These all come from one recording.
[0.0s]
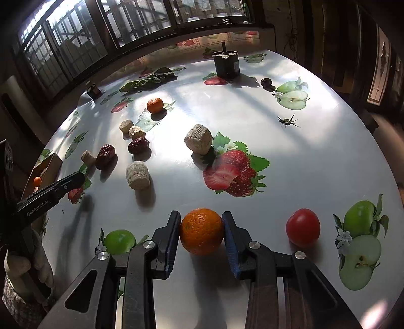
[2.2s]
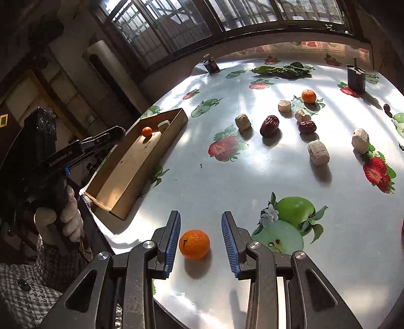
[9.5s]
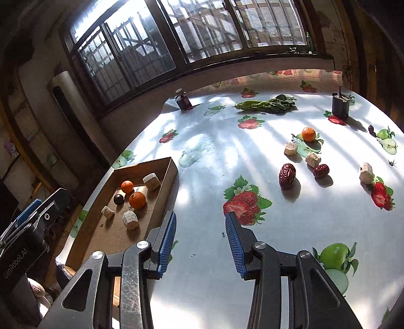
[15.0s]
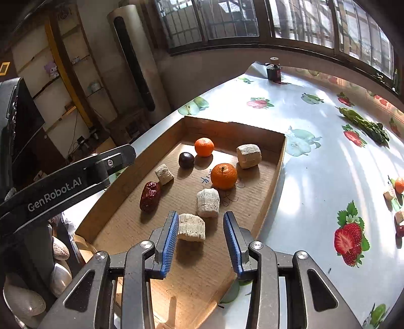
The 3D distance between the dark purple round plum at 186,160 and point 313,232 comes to 8 inches.
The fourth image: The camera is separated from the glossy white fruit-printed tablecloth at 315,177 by 7 inches.
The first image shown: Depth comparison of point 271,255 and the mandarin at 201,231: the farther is the mandarin at 201,231.
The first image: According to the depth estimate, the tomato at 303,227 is 4 inches from the camera.
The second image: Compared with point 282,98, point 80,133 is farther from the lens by 50 inches.
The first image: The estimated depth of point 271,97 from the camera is 9 inches.
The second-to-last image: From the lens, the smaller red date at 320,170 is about 8 inches away.
